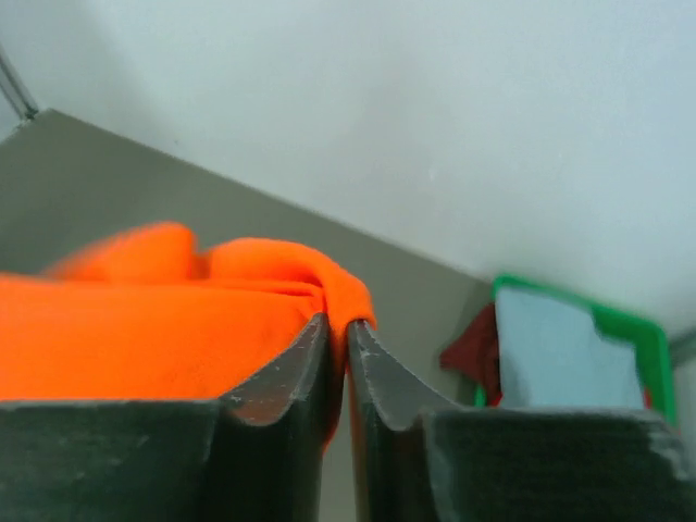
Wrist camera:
You're trying to reach the orange cloth at column 138, row 318. Move left or right?
Answer: left
Compute the distance along the gripper's forward axis from the finger tips to the orange cloth at column 138, row 318. Answer in mm.
Answer: 24mm
